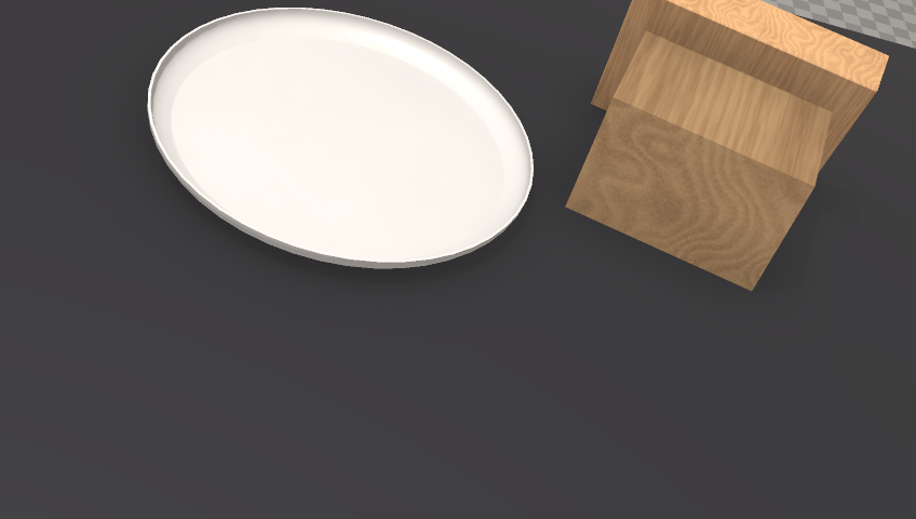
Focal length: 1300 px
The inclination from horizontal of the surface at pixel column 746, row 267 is 90°.
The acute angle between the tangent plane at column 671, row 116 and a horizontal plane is 1°.
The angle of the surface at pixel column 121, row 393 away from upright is 90°.
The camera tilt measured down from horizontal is 41°.
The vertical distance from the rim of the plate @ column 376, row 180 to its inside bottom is 11 mm.
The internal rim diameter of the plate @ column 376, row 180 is 200 mm.
